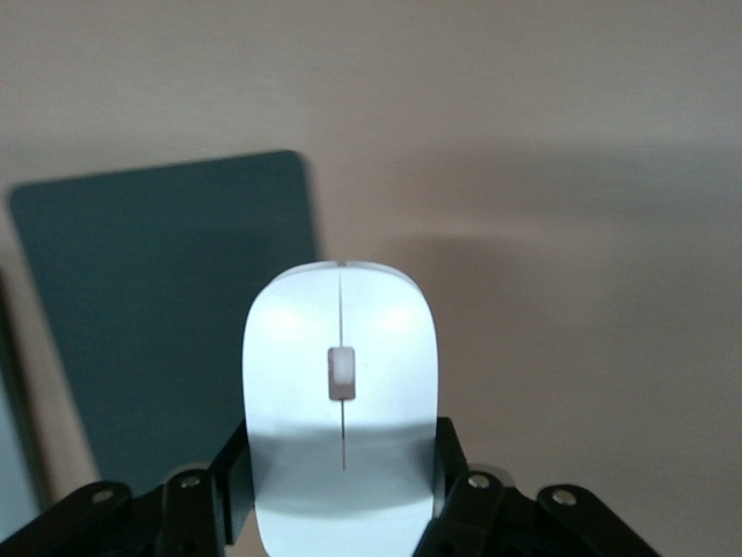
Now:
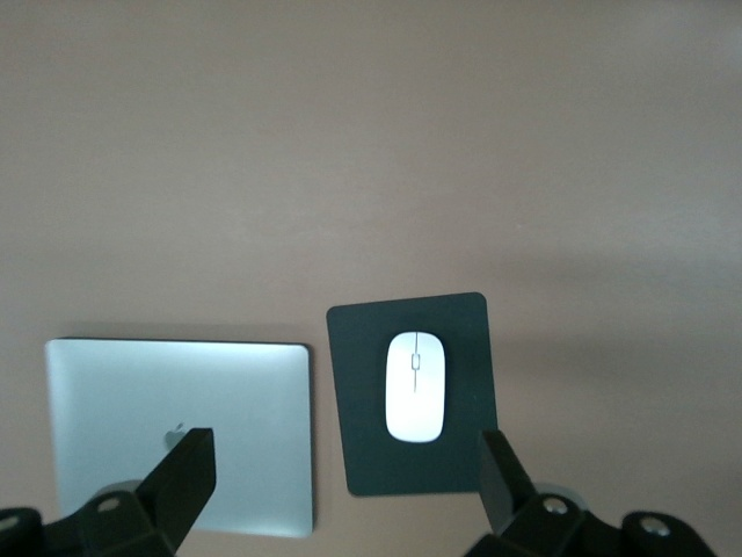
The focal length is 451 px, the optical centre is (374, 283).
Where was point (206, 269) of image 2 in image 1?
out of view
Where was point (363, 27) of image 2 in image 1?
out of view
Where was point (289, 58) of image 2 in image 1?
out of view
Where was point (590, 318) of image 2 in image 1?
[529, 204]
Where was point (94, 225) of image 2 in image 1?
out of view
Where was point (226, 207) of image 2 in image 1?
out of view
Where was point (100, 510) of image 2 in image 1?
on the gripper
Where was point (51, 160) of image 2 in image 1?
out of view
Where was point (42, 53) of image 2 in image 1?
out of view
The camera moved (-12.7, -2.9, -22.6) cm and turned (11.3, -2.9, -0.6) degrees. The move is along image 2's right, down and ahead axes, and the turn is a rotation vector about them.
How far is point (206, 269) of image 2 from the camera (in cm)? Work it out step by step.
Same point in image 1: out of view, so can't triangulate
Depth by eye ≈ 47.9 cm
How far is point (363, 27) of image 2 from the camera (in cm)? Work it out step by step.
Same point in image 1: out of view, so can't triangulate
Depth by eye ≈ 43.9 cm
